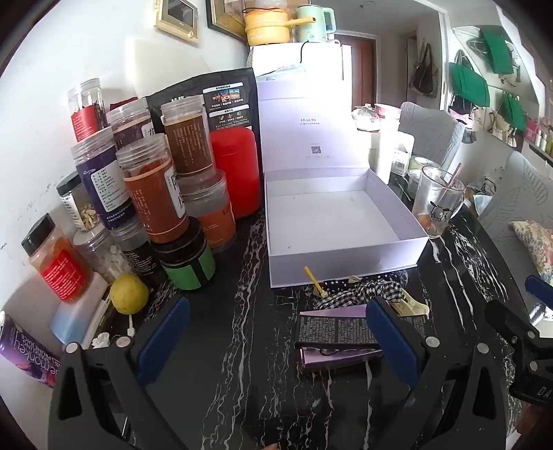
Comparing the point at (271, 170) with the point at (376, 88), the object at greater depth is the point at (376, 88).
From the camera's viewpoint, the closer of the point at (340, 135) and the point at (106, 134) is the point at (106, 134).
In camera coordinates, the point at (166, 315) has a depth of 8 centimetres.
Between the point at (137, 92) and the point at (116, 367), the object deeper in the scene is the point at (137, 92).
